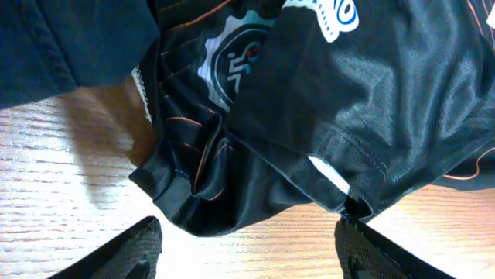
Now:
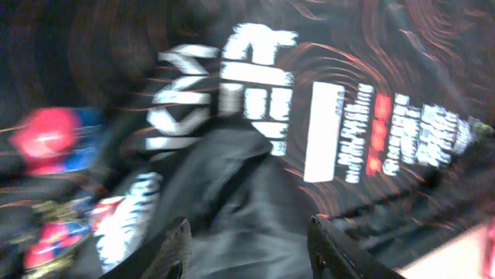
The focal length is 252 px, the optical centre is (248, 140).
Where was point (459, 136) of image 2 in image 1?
out of view
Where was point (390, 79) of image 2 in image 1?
out of view
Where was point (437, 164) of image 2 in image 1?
out of view
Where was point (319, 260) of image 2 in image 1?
on the gripper
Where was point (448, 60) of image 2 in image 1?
out of view
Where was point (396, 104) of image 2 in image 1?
out of view
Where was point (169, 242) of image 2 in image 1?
on the gripper
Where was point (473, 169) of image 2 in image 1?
out of view
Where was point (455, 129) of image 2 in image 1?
out of view
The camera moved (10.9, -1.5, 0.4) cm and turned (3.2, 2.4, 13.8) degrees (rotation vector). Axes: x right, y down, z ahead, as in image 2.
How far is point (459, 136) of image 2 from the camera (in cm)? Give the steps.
Match in image 1: out of view, so can't triangulate
Depth ≈ 33.5 cm
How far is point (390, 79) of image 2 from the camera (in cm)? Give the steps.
Match in image 1: out of view, so can't triangulate
Depth ≈ 24.9 cm
